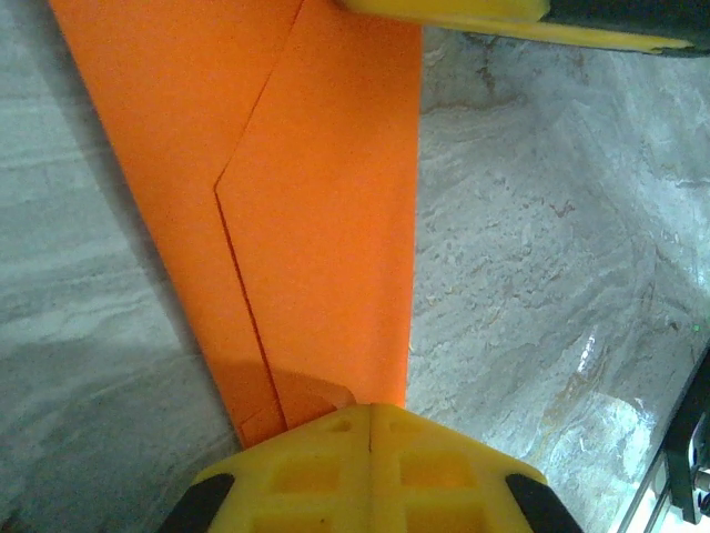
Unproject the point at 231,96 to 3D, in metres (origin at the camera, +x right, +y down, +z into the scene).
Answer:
(-0.021, -0.027, 0.069)

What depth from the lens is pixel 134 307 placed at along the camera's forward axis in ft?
0.215

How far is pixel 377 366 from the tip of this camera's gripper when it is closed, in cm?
1.4

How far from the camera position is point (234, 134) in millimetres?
70

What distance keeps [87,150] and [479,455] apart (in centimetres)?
7.4

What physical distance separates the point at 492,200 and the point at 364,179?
0.152 ft

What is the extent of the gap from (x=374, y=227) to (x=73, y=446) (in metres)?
0.063

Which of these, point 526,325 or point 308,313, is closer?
point 308,313

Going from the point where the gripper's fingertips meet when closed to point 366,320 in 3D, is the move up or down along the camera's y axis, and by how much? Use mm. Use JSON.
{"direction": "up", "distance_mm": 24}

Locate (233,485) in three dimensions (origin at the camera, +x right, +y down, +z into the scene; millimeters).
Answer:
(-18, 31, 61)

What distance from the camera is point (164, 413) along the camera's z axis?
0.070 meters

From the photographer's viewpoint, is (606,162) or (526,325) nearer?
(526,325)

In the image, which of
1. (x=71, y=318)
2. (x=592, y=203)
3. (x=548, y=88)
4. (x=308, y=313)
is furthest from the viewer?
(x=592, y=203)

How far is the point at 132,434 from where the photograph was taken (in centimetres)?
6.7

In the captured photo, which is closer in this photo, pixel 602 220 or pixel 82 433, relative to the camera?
pixel 82 433

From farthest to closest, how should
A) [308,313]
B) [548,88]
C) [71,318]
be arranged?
[548,88], [308,313], [71,318]

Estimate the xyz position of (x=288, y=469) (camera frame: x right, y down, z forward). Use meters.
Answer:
(-0.012, 0.033, 0.071)

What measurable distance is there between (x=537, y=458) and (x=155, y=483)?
0.124 meters

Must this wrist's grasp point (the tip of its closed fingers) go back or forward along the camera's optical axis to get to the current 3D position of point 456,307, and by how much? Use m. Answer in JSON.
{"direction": "forward", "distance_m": 0.020}

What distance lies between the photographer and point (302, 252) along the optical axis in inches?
3.13

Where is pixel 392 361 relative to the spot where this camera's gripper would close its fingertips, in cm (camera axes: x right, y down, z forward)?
(0.6, -1.4, 0.4)

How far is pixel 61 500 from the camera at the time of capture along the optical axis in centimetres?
6.2

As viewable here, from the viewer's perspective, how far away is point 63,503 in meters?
0.062

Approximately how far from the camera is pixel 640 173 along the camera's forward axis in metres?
0.180

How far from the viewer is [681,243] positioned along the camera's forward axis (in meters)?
0.219
